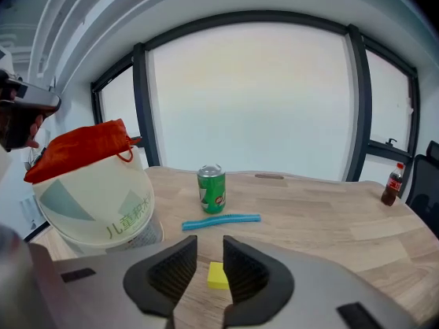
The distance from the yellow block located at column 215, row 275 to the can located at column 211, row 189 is 6.5 in.
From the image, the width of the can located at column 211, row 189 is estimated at 2.4 in.
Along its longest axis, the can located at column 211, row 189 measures 4.6 in.
